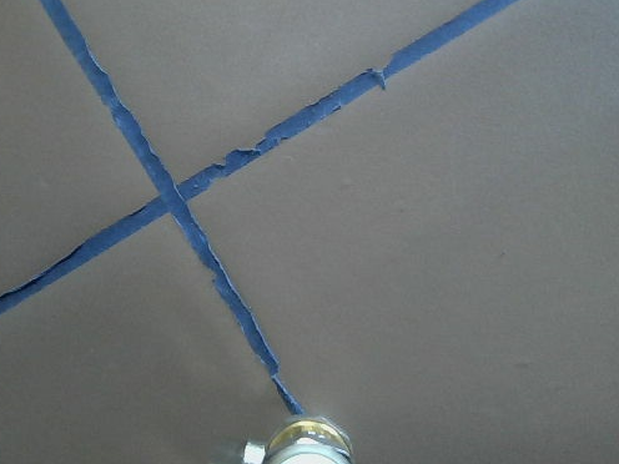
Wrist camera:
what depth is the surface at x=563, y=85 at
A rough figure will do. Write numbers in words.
thirty-one centimetres
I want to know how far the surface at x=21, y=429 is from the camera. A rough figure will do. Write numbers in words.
twenty-eight centimetres
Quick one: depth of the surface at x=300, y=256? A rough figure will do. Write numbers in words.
thirty centimetres
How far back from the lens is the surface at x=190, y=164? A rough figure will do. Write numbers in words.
thirty centimetres
